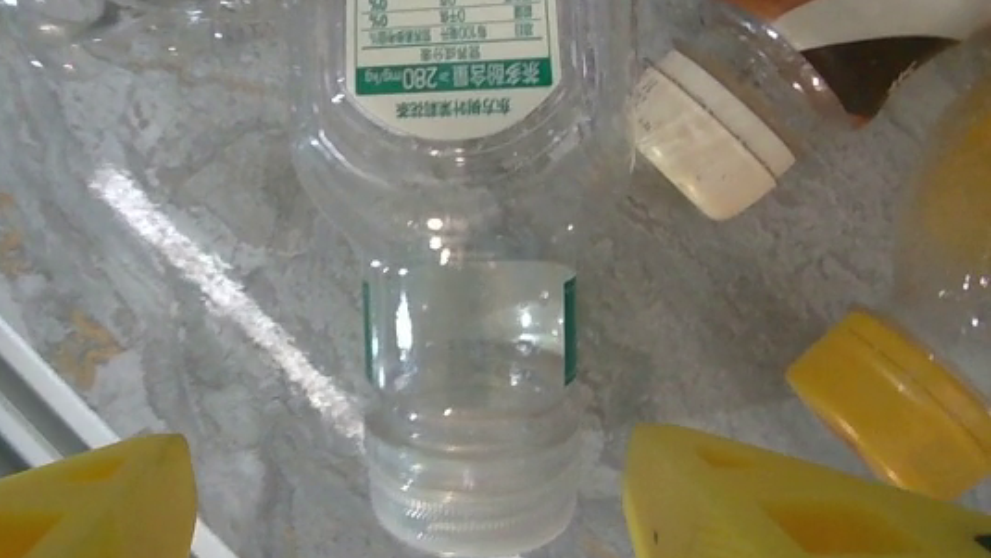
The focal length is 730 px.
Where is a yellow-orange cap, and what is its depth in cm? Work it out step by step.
Location: (906, 412)
Endpoints: (858, 452), (943, 367)
Size in pixels = sqrt((943 - 858)^2 + (452 - 367)^2) = 120 px
Real size: about 1.9 cm
Depth = focal length * real size / size in pixels = 730 * 1.9 / 120 = 11.6 cm
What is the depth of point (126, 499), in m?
0.074
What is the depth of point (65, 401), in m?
0.182
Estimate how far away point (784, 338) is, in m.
0.155
